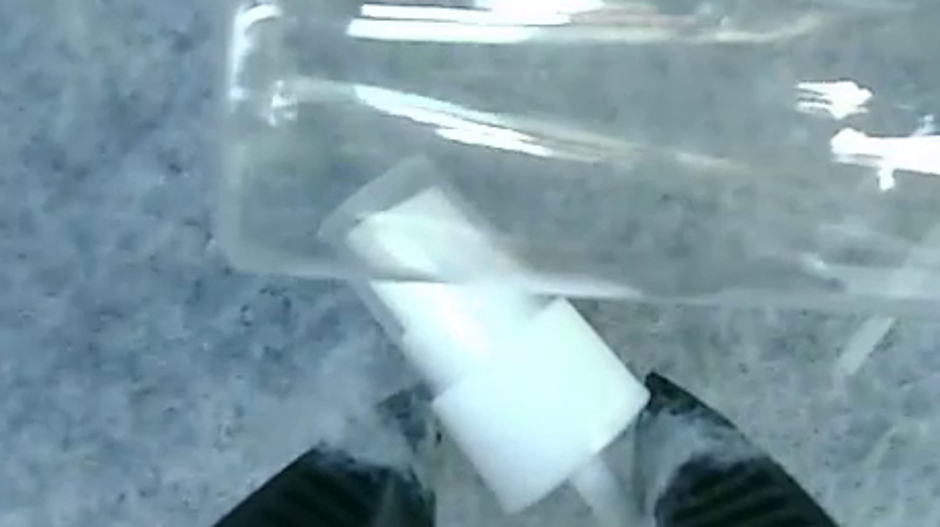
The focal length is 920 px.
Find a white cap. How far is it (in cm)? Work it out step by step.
Pixel: (532, 390)
Edge pixels: (434, 407), (556, 300)
Apparent span = √((556 − 434)² + (407 − 300)²) = 162 px
Real span ≈ 2.1 cm
Distance = focal length × real span ÷ apparent span = 920 × 2.1 ÷ 162 = 11.9 cm
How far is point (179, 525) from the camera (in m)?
0.159
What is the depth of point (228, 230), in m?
0.127
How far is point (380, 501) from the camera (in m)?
0.108
